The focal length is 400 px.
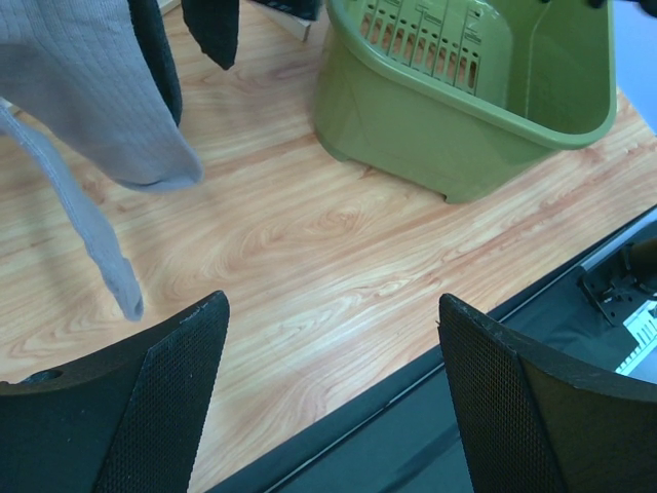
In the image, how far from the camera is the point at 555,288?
0.479m

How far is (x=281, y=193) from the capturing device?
0.424 metres

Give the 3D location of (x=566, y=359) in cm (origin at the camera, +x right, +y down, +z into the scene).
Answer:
(5.1, 2.5, 8.8)

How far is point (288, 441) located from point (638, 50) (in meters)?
0.815

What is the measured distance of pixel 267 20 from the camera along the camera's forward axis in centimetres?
49.8

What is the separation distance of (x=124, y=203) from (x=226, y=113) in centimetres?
14.7

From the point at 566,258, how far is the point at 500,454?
1.570 ft

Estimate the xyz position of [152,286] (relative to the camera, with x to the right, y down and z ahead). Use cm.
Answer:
(-16.5, 3.3, 35.9)

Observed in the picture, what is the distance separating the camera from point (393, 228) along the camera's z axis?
0.447 meters

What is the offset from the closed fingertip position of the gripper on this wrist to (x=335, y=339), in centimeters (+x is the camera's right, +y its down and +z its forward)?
(0.1, 6.6, 23.8)

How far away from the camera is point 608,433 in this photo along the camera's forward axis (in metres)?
0.058

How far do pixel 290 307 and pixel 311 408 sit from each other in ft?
0.308

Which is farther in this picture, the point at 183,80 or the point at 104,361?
the point at 183,80

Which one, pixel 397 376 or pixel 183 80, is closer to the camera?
pixel 397 376

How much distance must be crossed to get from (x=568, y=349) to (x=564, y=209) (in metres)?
0.189

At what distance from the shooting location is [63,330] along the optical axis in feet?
1.079

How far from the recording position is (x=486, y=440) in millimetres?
104

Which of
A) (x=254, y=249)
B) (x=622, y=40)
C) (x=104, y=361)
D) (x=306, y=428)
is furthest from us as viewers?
(x=622, y=40)

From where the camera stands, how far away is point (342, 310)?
1.310 ft

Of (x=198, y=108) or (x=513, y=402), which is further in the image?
(x=198, y=108)

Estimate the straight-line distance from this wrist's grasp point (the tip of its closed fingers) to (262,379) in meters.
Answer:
0.239

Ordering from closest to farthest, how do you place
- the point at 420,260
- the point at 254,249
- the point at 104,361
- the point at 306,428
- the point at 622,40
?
the point at 104,361
the point at 306,428
the point at 254,249
the point at 420,260
the point at 622,40

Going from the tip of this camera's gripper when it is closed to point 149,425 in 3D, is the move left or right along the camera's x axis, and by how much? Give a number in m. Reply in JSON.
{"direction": "left", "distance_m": 0.040}

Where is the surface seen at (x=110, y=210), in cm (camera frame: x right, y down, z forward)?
(-21.0, -3.7, 37.1)

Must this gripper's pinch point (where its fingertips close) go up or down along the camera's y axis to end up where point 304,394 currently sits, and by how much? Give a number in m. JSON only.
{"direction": "down", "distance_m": 0.112}

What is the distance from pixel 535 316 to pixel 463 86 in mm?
307

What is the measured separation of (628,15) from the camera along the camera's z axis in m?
0.663
